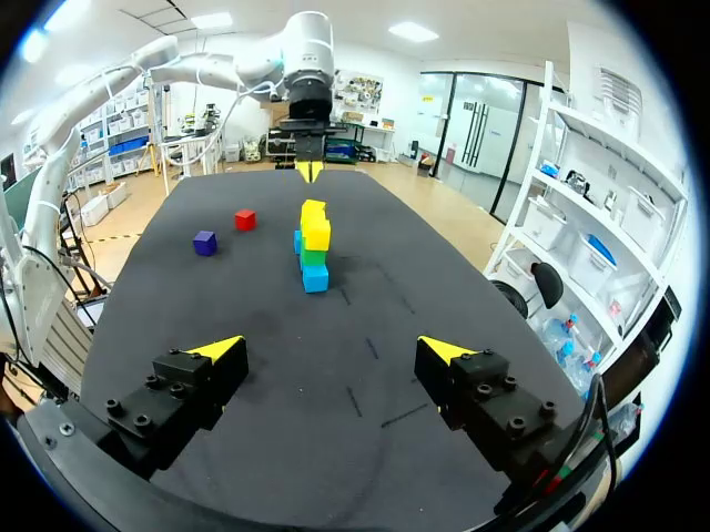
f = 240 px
How far off is the purple cube near (204,242) from whoever took this picture? 13.3 inches
If you measured straight from the spot at pixel (277,388) to the spot at pixel (256,215) with a ruler, what would you get? 14.9 inches
i need the depth for the spot at pixel (256,215) 19.0 inches
Pick the nearer of the spot at pixel (209,234) and the spot at pixel (277,388). The spot at pixel (277,388)
From where the camera stands, is the spot at pixel (456,243) or the spot at pixel (456,114) closer? The spot at pixel (456,243)
From this vantage point, how far off is the spot at pixel (244,102)? 126.8 inches
Could you tell me how far apart the spot at pixel (456,243) and the purple cube near (204,242) really are? 88.8 inches
